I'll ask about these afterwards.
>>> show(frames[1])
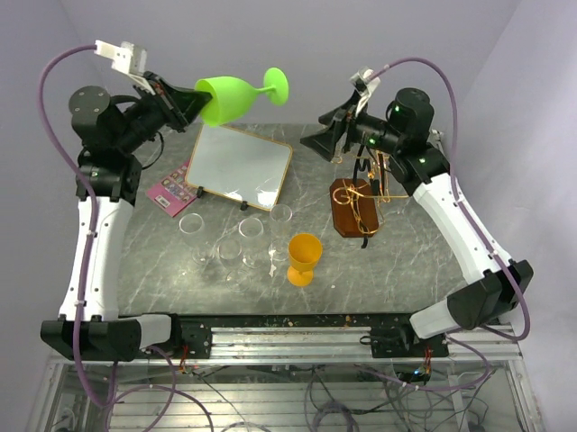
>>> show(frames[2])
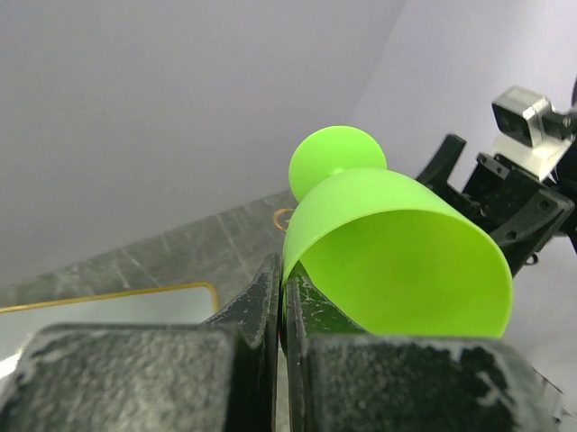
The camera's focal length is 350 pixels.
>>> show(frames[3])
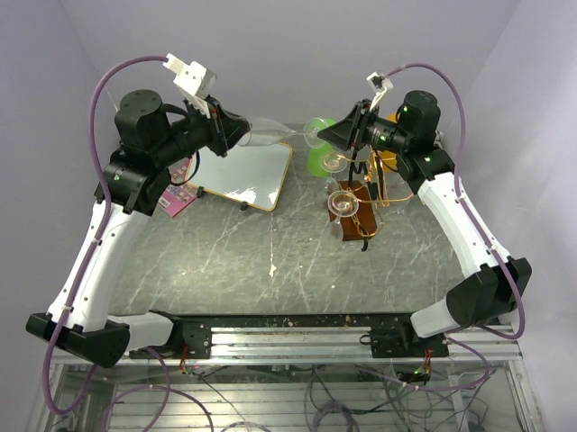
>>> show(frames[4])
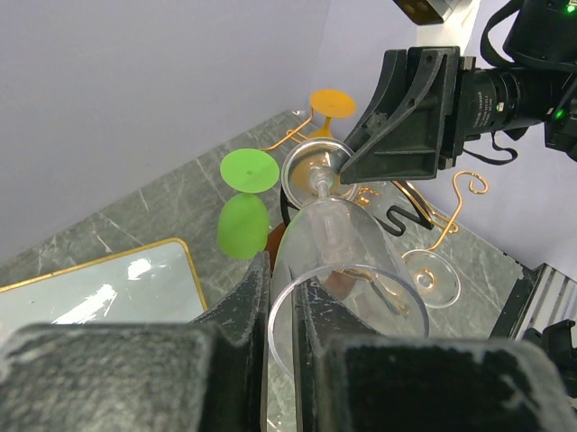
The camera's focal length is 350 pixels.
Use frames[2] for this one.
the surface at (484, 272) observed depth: 13.8 cm.
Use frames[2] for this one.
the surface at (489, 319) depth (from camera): 13.4 cm.
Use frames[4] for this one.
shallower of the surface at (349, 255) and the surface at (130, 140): The surface at (349, 255).
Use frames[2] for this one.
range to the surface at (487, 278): 13.7 cm.
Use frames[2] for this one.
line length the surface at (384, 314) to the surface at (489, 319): 4.9 cm.
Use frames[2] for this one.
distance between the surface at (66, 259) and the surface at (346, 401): 73.5 cm.
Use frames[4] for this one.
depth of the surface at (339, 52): 85.3 cm.
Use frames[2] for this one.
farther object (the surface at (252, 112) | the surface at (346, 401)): The surface at (252, 112).
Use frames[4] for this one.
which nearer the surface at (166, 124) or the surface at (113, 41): The surface at (113, 41).
